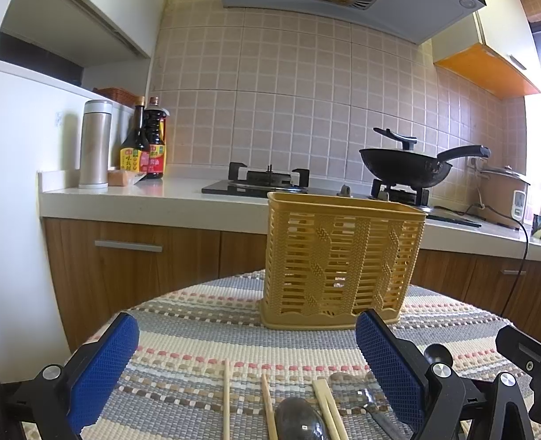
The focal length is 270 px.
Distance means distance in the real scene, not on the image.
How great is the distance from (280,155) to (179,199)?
65.7 cm

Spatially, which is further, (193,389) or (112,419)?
(193,389)

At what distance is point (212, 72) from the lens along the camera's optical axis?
941mm

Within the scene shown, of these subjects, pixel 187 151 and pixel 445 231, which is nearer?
pixel 445 231

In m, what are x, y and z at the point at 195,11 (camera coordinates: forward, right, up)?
(0.874, -0.293, 0.898)

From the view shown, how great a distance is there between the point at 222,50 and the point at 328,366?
1.102 metres

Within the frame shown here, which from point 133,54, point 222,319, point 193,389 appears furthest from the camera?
point 133,54

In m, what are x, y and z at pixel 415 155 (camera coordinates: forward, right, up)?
(0.646, 0.394, 0.177)

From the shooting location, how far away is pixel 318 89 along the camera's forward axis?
3.214 ft

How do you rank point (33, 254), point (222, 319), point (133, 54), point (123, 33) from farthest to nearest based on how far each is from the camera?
1. point (133, 54)
2. point (123, 33)
3. point (33, 254)
4. point (222, 319)

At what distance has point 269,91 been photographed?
38.29 inches

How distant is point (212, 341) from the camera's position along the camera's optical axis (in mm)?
259

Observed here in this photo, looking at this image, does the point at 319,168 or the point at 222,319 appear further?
the point at 319,168

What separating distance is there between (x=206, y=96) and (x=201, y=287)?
2.754ft

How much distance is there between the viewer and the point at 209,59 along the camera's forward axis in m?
0.928

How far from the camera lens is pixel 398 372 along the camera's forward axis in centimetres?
7.0

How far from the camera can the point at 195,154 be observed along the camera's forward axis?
100.2 centimetres

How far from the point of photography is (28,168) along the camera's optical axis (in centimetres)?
37.0

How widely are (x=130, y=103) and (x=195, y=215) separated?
2.199 ft

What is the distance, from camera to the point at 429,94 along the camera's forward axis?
0.997 m

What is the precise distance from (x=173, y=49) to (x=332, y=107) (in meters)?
0.689

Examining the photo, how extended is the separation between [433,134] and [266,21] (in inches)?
34.15

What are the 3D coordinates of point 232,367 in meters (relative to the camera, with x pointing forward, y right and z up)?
(0.224, -0.033, -0.137)
